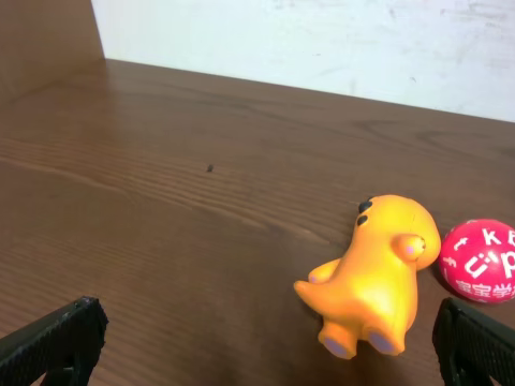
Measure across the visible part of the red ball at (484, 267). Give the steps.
True size ≈ 6.1 cm
Edges: (474, 300), (499, 222)
Size in the image = sqrt((499 - 474)^2 + (300 - 222)^2) = 82 px
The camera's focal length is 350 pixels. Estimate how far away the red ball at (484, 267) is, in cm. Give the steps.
Depth = focal length * true size / size in the image = 350 * 6.1 / 82 = 26.0 cm
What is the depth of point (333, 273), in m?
0.232
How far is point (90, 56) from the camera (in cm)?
66.6
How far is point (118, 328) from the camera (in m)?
0.250
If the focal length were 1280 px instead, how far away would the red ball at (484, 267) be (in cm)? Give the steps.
Depth = focal length * true size / size in the image = 1280 * 6.1 / 82 = 95.2 cm
